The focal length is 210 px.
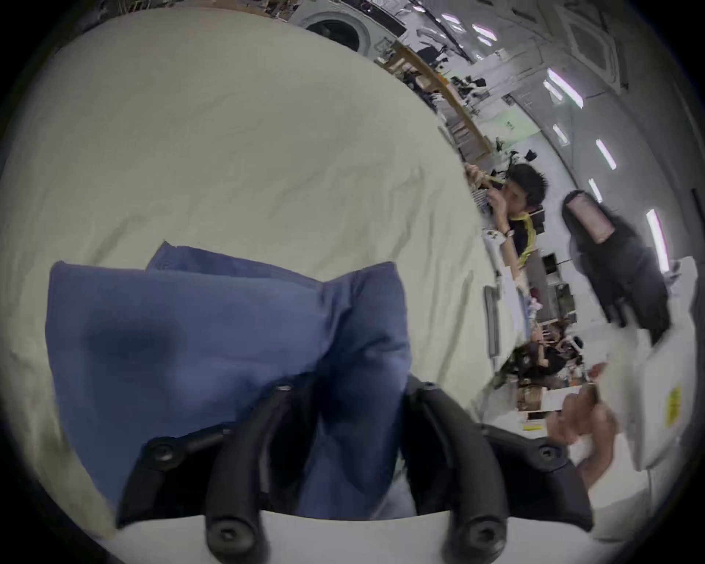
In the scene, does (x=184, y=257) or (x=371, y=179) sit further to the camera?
(x=371, y=179)

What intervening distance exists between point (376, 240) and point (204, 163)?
0.181 meters

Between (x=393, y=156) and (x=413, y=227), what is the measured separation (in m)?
0.135

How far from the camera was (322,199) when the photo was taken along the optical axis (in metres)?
0.185

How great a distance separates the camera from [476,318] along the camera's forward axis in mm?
350

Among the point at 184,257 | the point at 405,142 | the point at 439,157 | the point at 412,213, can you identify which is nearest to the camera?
the point at 184,257

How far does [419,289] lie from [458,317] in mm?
110

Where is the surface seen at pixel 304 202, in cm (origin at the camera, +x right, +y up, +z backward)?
(-4.2, 7.0, -17.2)

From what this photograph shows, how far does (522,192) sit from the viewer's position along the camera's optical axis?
0.630 meters

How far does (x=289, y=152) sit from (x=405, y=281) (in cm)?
18.8

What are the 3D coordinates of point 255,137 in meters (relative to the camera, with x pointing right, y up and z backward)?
(-0.090, 0.135, -0.150)

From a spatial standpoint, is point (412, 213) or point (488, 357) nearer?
point (412, 213)

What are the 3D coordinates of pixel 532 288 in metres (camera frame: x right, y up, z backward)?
(2.824, -0.087, -2.487)

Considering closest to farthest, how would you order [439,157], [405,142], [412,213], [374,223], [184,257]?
1. [184,257]
2. [374,223]
3. [412,213]
4. [405,142]
5. [439,157]

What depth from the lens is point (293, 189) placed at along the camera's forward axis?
167 mm

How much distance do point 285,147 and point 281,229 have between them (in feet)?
0.304

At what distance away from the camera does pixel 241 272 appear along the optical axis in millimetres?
130

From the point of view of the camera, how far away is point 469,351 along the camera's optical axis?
30.7cm

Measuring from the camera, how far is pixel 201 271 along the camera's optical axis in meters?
0.112

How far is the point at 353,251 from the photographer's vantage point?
197mm

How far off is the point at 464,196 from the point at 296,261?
570 mm

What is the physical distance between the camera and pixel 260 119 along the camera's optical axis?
0.157 metres
